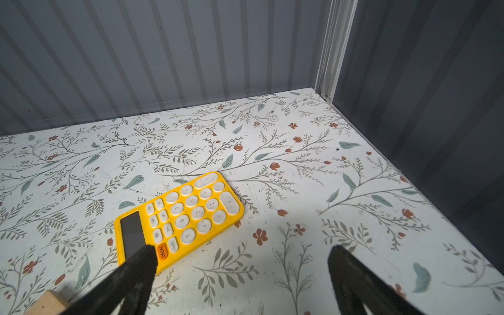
For alignment with the yellow calculator, the direction of travel is left.
